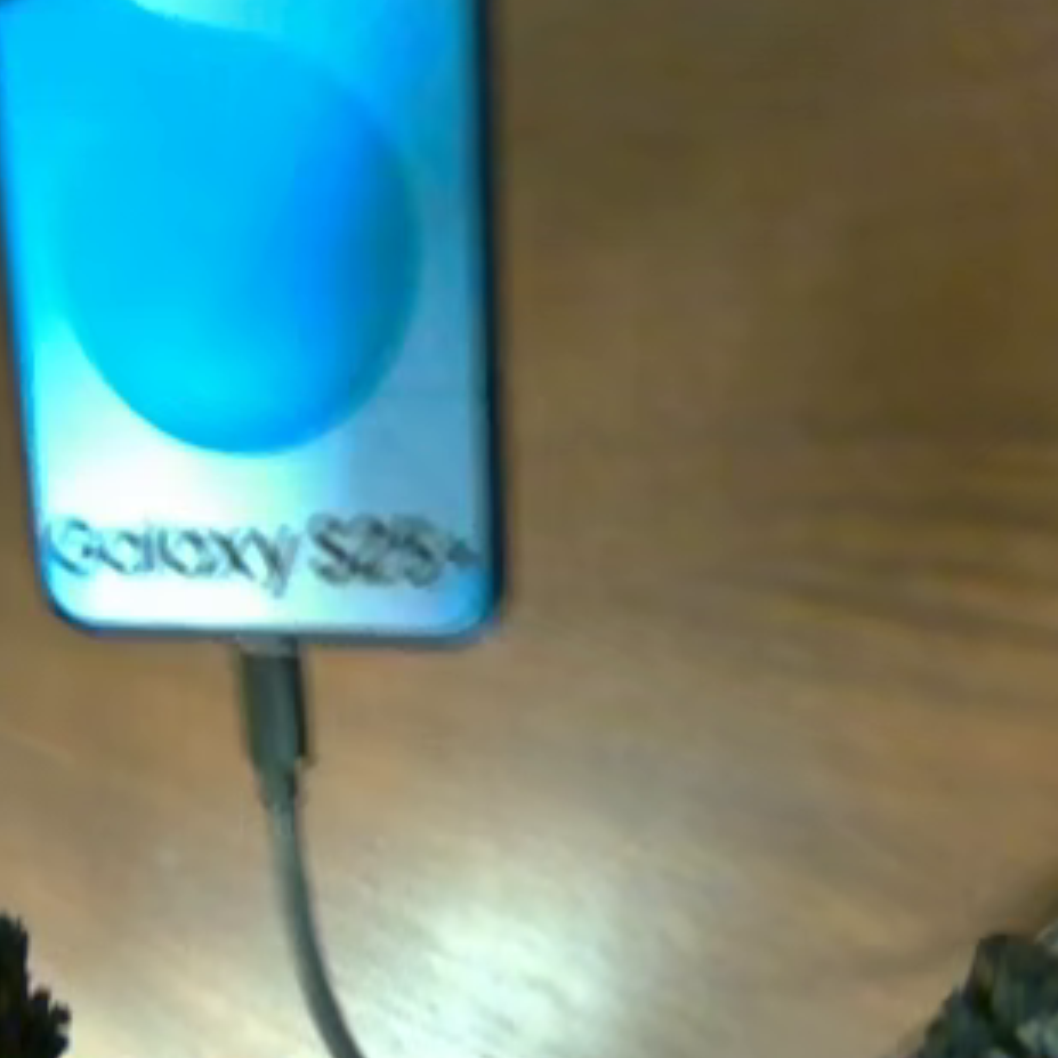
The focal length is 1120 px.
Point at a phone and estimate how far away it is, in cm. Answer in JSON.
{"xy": [234, 97], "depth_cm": 15.0}
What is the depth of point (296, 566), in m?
0.162
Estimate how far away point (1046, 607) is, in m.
0.214
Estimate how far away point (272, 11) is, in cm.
14.6
